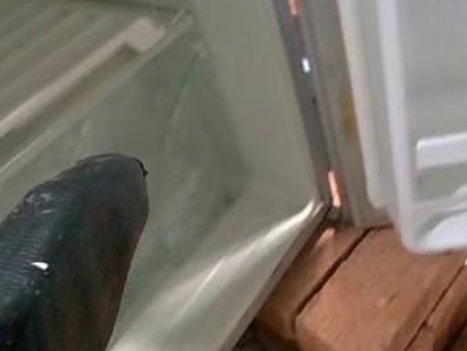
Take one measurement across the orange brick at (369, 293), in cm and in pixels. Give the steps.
True size ≈ 10.7 cm
Edge pixels: (336, 270), (419, 328)
Size in the image = √((419 − 336)² + (328 − 270)²) = 101 px
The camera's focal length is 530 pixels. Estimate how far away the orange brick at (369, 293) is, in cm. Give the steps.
Distance from the camera = focal length × true size / size in the image = 530 × 10.7 / 101 = 56.1 cm
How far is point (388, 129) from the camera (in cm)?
39.1
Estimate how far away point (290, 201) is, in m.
0.596
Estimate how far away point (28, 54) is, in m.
0.445
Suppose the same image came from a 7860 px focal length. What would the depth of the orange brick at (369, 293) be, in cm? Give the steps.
Distance from the camera = focal length × true size / size in the image = 7860 × 10.7 / 101 = 832.7 cm
